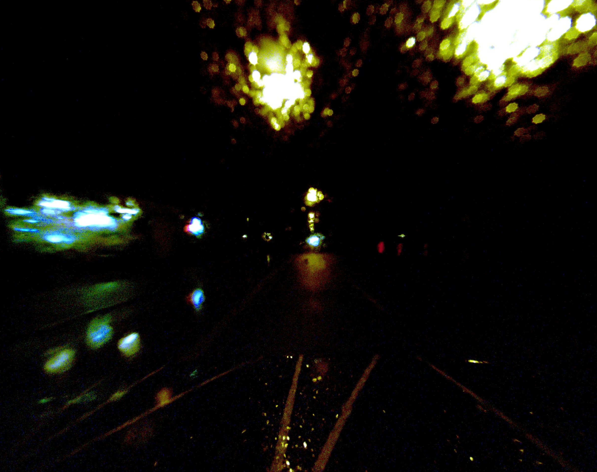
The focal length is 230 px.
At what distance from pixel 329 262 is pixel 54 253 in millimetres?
12793

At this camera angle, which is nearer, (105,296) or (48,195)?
(105,296)

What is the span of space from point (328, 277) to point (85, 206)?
980cm

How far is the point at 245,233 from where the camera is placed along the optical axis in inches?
1495

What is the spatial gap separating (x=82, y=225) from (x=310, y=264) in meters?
11.1

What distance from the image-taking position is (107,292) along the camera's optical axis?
739 cm

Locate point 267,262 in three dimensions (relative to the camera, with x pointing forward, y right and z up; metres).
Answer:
(16.81, -2.30, -2.01)

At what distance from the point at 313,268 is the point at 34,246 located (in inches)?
484

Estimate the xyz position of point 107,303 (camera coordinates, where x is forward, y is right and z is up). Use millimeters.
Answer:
(6299, -5277, -1856)

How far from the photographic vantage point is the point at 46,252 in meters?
9.94

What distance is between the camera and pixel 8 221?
6.46 m

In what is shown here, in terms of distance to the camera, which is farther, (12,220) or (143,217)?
(143,217)

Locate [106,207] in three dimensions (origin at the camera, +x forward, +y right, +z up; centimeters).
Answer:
(923, -769, 114)

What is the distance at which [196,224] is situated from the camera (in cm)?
1784

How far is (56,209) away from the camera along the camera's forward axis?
10.1 m

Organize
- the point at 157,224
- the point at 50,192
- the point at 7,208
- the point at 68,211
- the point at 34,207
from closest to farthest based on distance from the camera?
the point at 7,208, the point at 50,192, the point at 34,207, the point at 68,211, the point at 157,224

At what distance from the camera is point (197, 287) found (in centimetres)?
923

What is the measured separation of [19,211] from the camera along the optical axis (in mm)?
6642

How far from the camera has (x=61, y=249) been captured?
10148 millimetres

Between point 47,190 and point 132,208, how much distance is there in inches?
98.1

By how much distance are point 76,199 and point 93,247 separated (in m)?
2.74

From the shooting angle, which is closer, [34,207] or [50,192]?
[50,192]

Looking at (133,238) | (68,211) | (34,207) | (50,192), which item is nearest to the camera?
(50,192)
